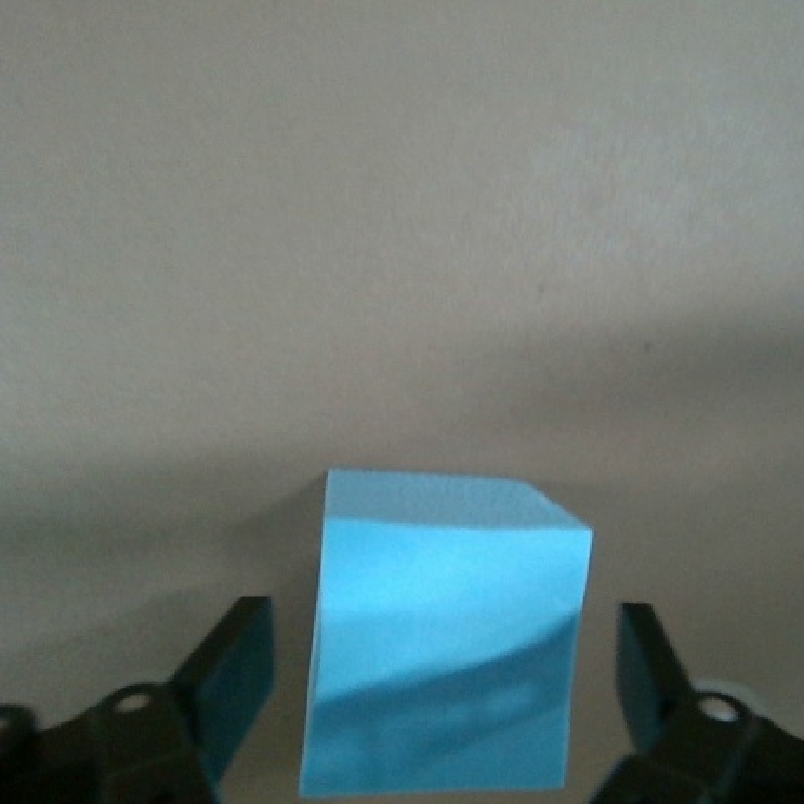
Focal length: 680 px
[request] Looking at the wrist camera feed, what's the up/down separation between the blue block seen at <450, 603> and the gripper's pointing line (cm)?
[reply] 2.1 cm up
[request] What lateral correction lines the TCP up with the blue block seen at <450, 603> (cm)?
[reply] 0.3 cm to the right
